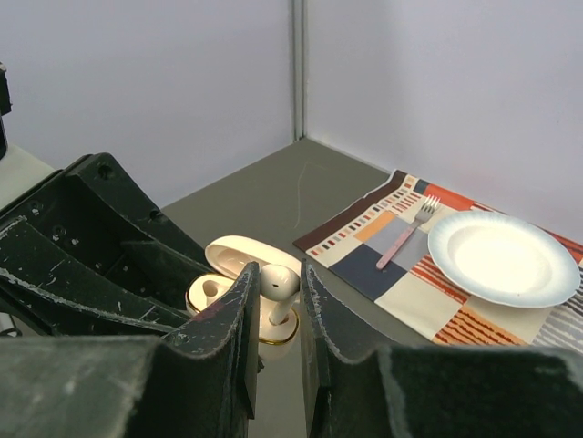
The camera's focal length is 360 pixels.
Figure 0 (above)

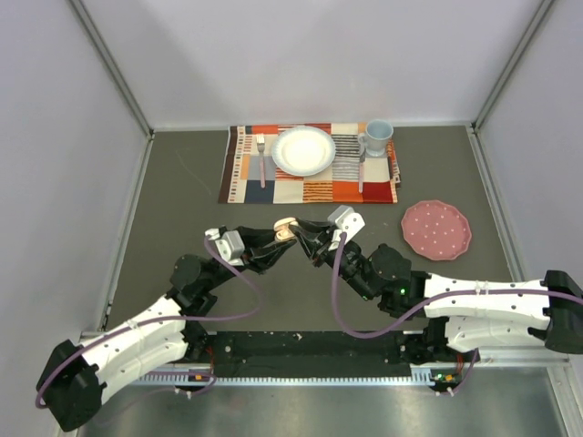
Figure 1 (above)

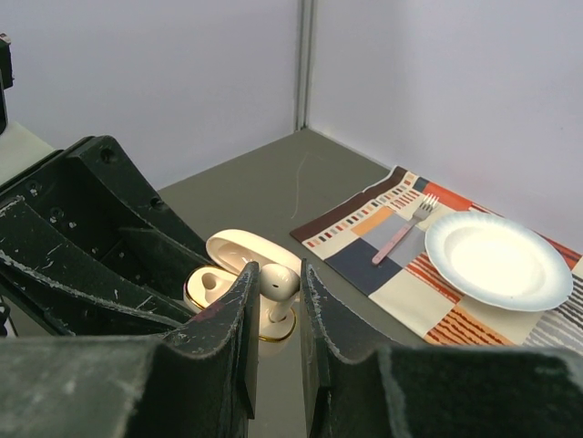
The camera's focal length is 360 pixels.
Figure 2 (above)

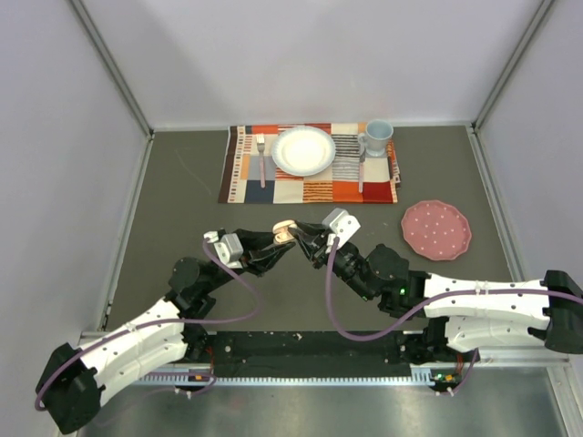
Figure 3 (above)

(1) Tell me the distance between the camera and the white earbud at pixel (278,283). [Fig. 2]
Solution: Approx. 0.143 m.
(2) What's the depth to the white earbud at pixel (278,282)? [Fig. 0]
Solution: Approx. 0.147 m.
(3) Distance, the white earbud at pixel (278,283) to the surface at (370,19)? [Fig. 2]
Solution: Approx. 0.720 m.
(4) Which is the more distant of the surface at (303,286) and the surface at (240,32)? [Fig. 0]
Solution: The surface at (240,32).
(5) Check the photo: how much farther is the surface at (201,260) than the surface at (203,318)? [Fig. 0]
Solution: Approx. 0.091 m.
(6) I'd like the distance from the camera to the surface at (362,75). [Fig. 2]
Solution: Approx. 0.768 m.
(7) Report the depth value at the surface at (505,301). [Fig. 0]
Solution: Approx. 0.471 m.
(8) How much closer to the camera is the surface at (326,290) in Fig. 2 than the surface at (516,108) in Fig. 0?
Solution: 0.469 m.
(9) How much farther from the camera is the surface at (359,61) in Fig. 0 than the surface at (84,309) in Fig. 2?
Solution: 0.584 m.
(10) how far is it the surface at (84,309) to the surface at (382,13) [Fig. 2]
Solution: Approx. 0.728 m.
